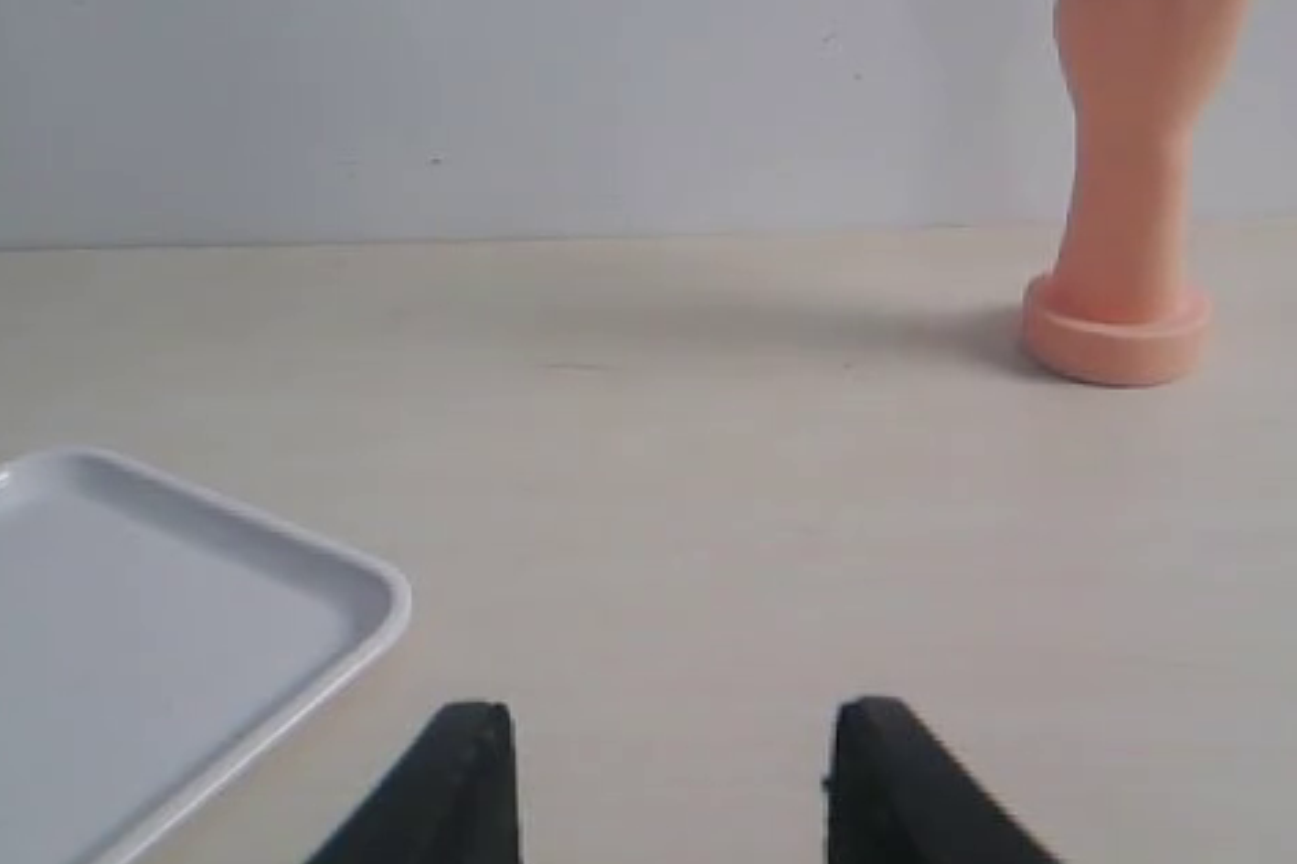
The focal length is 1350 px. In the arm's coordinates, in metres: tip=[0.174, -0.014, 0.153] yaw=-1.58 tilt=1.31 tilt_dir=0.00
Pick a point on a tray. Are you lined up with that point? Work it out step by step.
Tray: pixel (39, 673)
Where the gripper would land if it went straight down: below the image
Offset right in the image: about -0.194 m
Offset up in the image: about 0.214 m
Image right, in the arm's axes = (cos(yaw), sin(yaw)) = (cos(-1.58), sin(-1.58)) = (-0.009, -1.000)
Image up, in the arm's axes = (-sin(yaw), cos(yaw)) = (1.000, -0.009)
Move = offset right * image right + offset up * image up = -0.194 * (-0.009, -1.000) + 0.214 * (1.000, -0.009) = (0.216, 0.192) m
Target = tip + move = (0.174, -0.014) + (0.216, 0.192) = (0.390, 0.178) m
Length of the move = sqrt(0.216^2 + 0.192^2) = 0.289 m
Lined up (within 0.02 m)? 0.289 >= 0.02, so no
